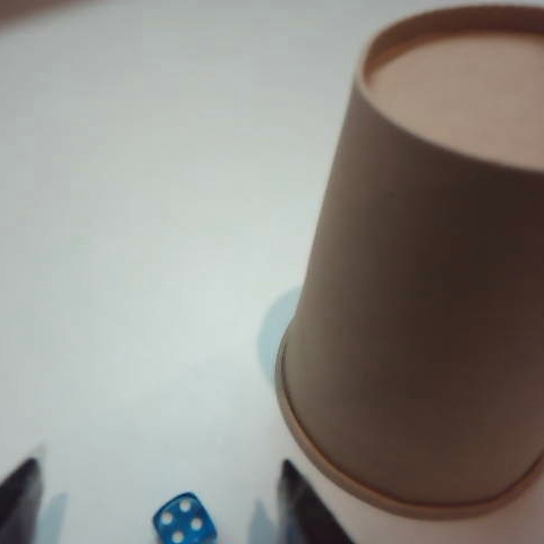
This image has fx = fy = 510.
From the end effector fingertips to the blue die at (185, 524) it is 0.03 metres.
